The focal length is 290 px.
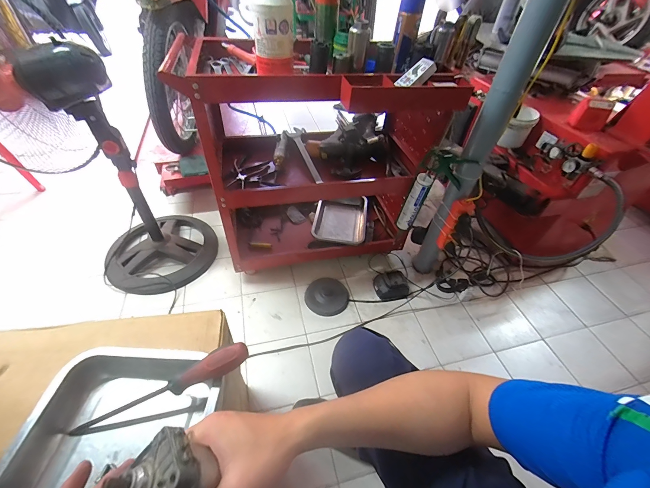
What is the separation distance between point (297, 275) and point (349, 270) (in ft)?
0.676

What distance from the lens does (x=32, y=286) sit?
3.328 feet

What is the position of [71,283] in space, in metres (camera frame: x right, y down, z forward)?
(-0.907, 0.141, 1.034)

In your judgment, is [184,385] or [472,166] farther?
[472,166]

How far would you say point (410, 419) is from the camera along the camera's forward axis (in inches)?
12.58

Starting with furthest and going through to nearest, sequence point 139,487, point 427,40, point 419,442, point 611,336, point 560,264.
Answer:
point 560,264
point 611,336
point 427,40
point 419,442
point 139,487

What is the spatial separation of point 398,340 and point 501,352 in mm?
322

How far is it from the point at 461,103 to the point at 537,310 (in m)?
0.795

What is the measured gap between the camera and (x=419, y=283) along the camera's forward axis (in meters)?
1.103

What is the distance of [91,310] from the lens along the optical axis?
964mm

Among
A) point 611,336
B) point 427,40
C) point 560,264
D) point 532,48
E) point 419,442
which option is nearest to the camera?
point 419,442

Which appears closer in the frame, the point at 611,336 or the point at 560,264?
the point at 611,336

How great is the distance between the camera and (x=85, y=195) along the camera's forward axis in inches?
52.72

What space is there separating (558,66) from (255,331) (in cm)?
141.8

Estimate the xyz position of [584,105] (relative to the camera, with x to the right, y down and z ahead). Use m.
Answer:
(0.807, -0.432, 0.897)

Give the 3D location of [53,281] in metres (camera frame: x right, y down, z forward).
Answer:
(-0.979, 0.134, 1.040)

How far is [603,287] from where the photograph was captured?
1101mm

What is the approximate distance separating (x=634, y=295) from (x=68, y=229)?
7.428ft

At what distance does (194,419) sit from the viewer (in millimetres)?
382

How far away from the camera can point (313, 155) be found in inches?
40.00

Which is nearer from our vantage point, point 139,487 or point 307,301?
point 139,487

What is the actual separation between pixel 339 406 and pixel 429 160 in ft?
2.392

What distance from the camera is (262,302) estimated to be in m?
1.027
